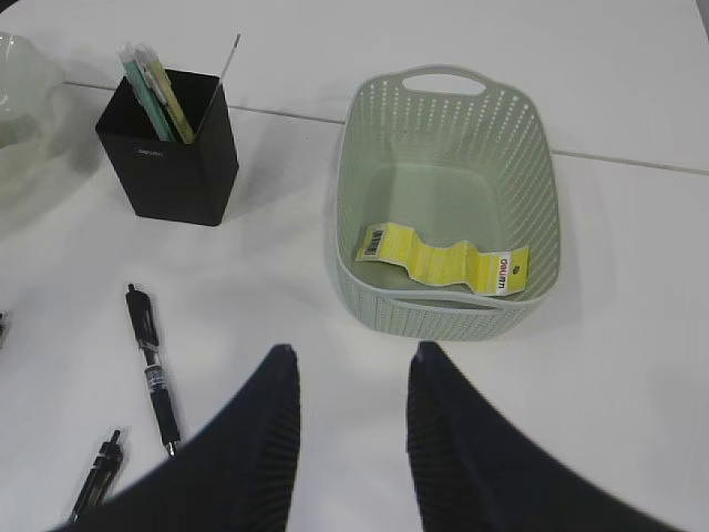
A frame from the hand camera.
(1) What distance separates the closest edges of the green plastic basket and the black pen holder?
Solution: Around 9.4cm
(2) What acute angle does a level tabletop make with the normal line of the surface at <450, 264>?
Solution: Around 55°
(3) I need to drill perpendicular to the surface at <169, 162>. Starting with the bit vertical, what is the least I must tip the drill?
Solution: Around 90°
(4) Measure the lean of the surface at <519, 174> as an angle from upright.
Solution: Around 9°
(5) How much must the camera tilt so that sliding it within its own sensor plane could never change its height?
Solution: Around 31°
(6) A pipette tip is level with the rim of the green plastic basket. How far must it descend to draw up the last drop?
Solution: Around 8.8cm
